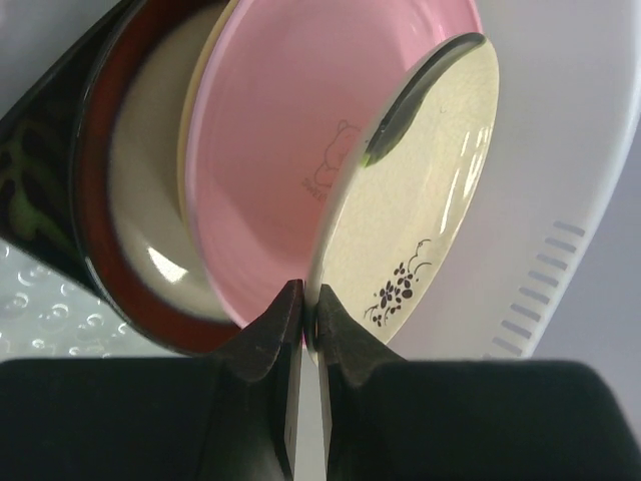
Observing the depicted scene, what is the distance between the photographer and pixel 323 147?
7.81 inches

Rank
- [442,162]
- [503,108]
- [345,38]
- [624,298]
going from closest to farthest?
[345,38]
[442,162]
[503,108]
[624,298]

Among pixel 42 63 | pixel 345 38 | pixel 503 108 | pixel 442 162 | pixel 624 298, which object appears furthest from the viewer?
pixel 624 298

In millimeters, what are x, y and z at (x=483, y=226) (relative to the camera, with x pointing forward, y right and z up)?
(257, 112, 11)

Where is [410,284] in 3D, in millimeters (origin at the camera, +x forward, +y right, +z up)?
(228, 57, -23)

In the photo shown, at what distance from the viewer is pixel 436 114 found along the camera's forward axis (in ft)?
0.581

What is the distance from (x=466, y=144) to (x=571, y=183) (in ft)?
0.281

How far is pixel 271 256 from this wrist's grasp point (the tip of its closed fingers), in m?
0.055

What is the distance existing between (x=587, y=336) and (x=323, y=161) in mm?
459

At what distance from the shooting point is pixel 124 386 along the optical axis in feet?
0.107

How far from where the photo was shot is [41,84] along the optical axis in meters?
0.132

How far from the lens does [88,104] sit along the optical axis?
132mm

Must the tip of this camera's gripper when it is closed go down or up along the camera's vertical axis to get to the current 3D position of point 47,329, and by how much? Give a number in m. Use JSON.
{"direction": "down", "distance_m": 0.022}

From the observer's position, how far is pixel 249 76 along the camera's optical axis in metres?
0.160

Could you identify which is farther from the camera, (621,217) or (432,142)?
(621,217)

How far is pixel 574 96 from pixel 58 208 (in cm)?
26.7

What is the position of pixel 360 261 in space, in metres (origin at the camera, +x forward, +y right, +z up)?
(0.185, 0.022, -0.008)

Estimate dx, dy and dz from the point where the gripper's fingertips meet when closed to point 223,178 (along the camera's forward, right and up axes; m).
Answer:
(0.018, -0.036, 0.046)

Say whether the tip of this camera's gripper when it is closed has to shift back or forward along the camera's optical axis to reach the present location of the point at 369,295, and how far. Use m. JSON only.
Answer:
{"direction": "forward", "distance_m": 0.055}

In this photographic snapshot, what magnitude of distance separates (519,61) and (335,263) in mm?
167

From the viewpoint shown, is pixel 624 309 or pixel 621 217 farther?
pixel 624 309

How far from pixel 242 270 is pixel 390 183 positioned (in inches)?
3.10

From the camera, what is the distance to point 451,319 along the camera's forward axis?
250 mm

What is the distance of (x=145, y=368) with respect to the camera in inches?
1.32

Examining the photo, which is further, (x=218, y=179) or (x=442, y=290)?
(x=442, y=290)

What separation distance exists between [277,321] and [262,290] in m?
0.094

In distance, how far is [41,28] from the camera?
0.139 m
